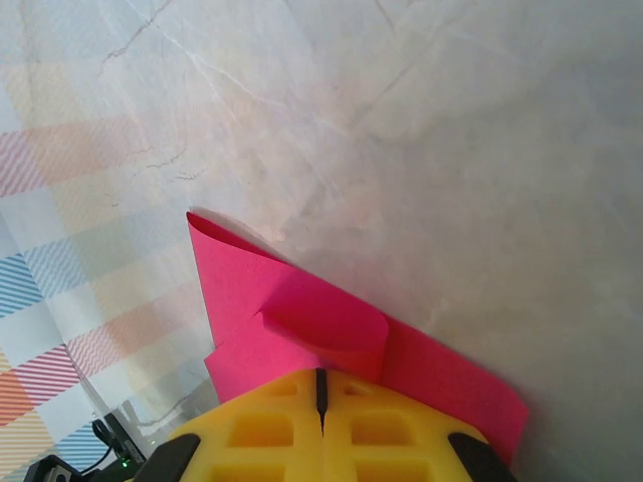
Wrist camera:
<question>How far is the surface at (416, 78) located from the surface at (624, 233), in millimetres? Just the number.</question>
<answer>30</answer>
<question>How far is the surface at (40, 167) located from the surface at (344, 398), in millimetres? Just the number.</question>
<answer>251</answer>
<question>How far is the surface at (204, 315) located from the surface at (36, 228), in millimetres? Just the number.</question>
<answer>305</answer>
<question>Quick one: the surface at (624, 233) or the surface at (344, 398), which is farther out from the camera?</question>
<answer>surface at (344, 398)</answer>
